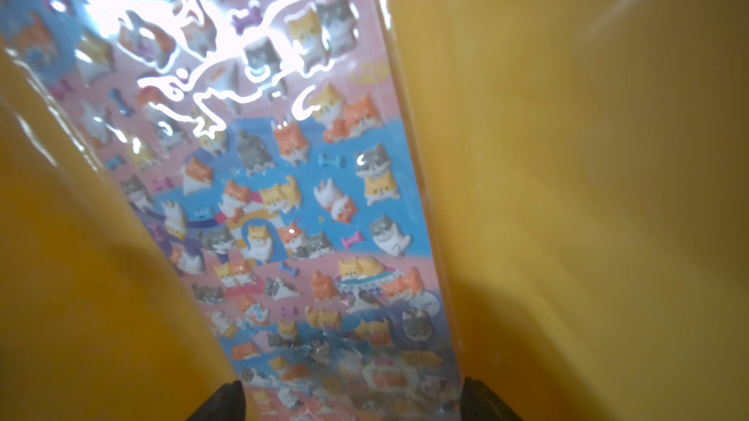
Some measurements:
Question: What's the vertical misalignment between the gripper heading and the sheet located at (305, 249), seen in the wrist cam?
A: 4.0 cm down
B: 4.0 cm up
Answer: B

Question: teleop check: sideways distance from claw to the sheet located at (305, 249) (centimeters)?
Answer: 1.8 cm to the left.

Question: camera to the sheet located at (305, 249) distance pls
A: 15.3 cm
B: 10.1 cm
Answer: B

